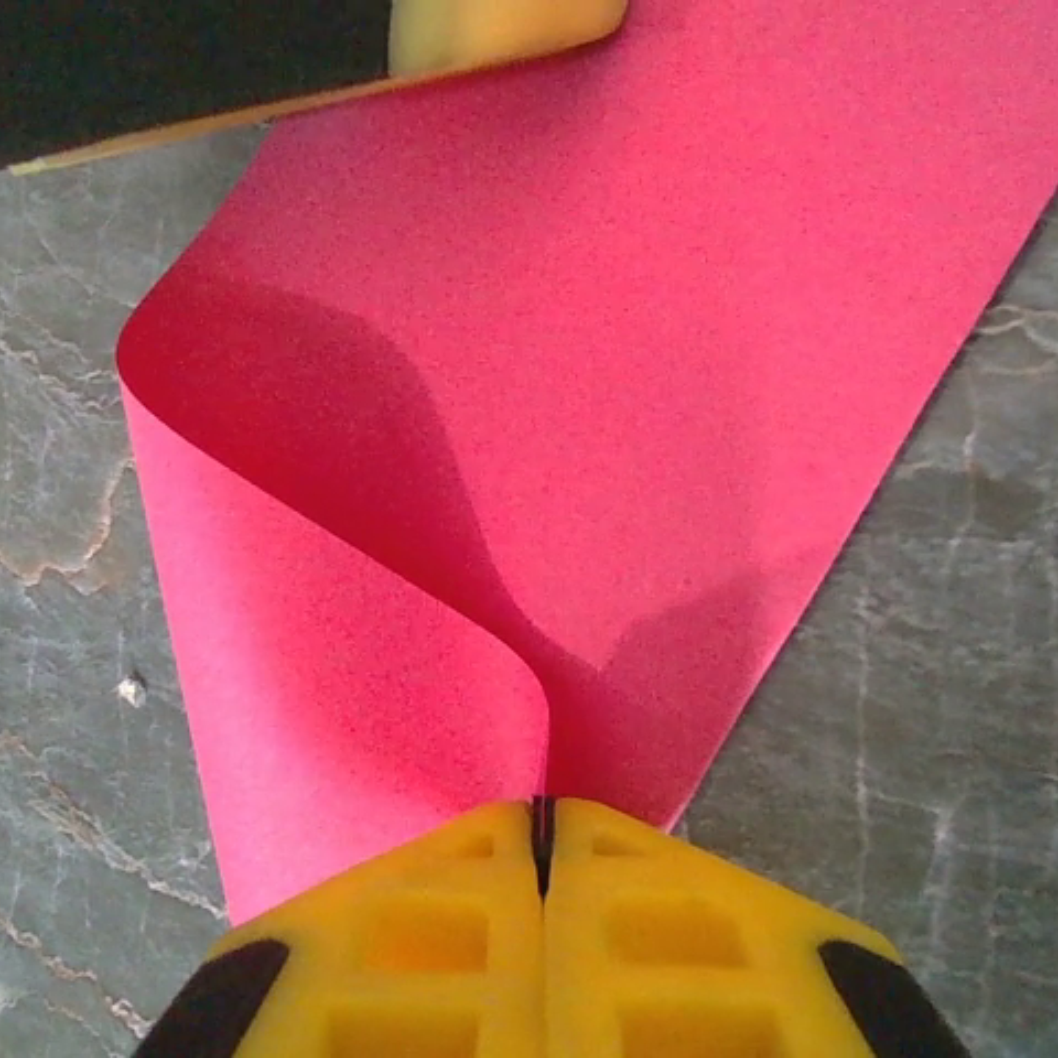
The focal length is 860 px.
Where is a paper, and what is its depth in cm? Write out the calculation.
Location: (530, 384)
Edges: (603, 47), (749, 690)
Apparent span = √((749 - 603)² + (690 - 47)²) = 659 px
Physical span ≈ 7.2 cm
Distance = focal length × physical span / apparent span = 860 × 7.2 / 659 = 9.4 cm
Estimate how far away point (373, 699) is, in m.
0.11
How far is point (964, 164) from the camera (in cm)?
8.0
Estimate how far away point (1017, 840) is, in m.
0.08
